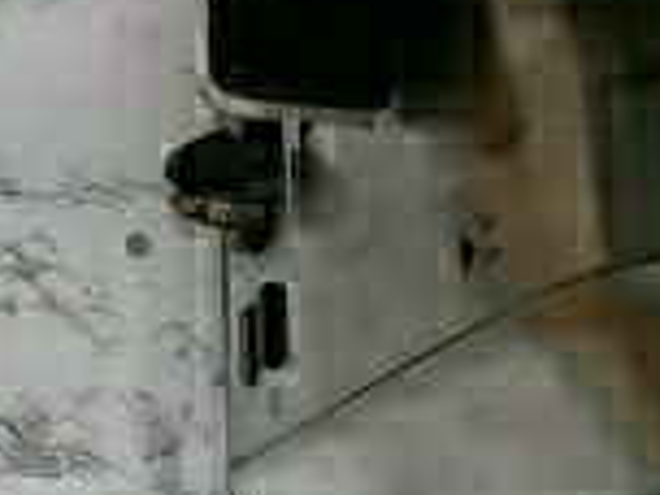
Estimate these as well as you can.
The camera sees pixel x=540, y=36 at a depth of 0.166 metres.
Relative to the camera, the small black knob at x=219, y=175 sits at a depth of 0.256 metres.
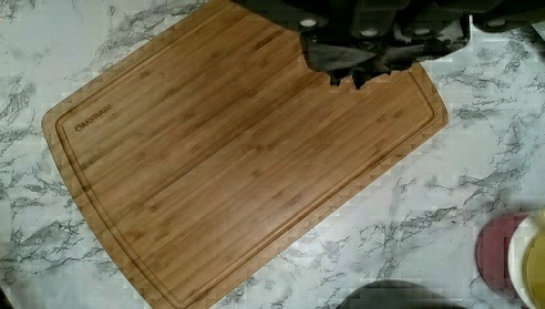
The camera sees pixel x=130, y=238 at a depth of 0.446 metres.
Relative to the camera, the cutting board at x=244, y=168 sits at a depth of 0.456 metres.
